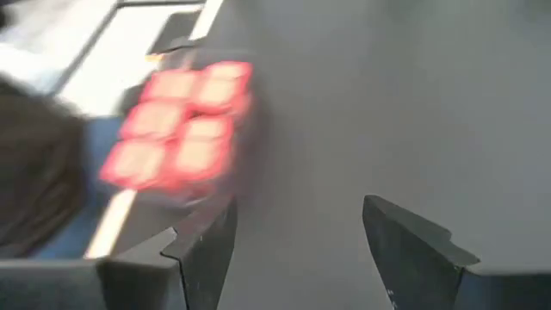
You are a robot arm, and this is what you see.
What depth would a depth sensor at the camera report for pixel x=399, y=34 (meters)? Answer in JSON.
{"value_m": 0.412}

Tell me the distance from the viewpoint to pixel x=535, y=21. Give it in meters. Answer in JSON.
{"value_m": 0.376}

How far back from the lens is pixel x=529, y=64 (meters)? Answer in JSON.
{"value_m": 0.348}

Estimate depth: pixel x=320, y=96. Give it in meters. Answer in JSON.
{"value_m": 0.387}

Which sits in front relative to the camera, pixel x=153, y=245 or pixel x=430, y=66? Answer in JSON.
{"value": "pixel x=153, y=245"}

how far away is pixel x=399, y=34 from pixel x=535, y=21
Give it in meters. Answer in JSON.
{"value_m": 0.171}

